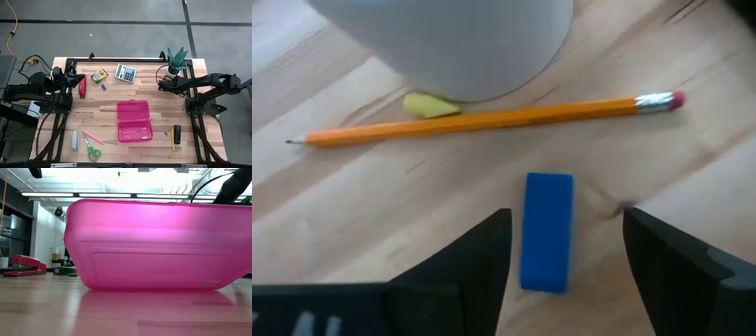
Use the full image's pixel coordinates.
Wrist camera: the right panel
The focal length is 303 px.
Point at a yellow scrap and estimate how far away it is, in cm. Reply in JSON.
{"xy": [432, 106], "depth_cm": 14.0}
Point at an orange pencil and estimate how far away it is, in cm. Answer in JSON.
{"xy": [490, 118], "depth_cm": 13.5}
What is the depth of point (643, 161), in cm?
12.5
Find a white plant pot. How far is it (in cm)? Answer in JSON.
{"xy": [444, 37], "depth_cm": 9.1}
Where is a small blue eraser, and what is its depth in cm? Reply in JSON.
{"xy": [548, 231], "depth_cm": 12.2}
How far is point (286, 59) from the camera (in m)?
0.160
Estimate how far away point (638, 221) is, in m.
0.092
